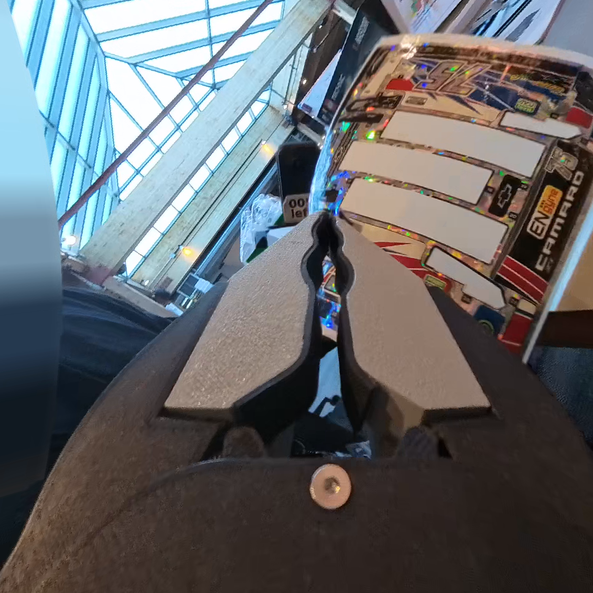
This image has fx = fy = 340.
**Question:** Estimate depth: the spot at pixel (511, 403). Use centimetres.
**Answer:** 6.5 cm

**Question:** Figure out the depth difference between the spot at pixel (526, 7) and the closer spot at pixel (578, 0)
Use centimetres.
**Answer:** 15.0 cm

**Question:** What's the distance from my viewpoint to the spot at pixel (490, 73), in centimetres?
**Answer:** 15.0 cm

**Question:** The spot at pixel (444, 232) farther than the spot at pixel (283, 418) by, in centimetres?
**Answer:** 6.8 cm

**Question:** Give the depth of the spot at pixel (567, 436) relative to the camera. Use centimetres.
**Answer:** 6.0 cm

**Question:** Please estimate how far the spot at pixel (526, 7) lies from the spot at pixel (511, 403). Use centimetres.
**Answer:** 66.7 cm

